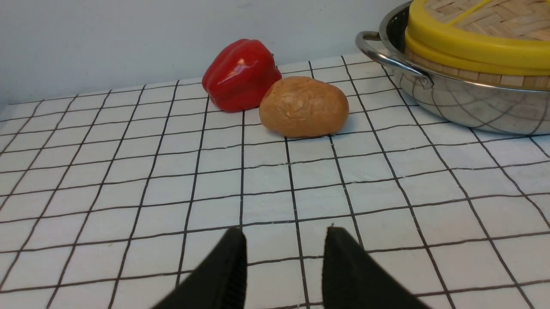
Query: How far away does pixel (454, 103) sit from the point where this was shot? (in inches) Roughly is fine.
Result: 14 in
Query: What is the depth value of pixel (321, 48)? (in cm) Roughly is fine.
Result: 55 cm
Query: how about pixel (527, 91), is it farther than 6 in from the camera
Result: yes
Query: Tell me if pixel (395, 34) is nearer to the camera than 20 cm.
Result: no
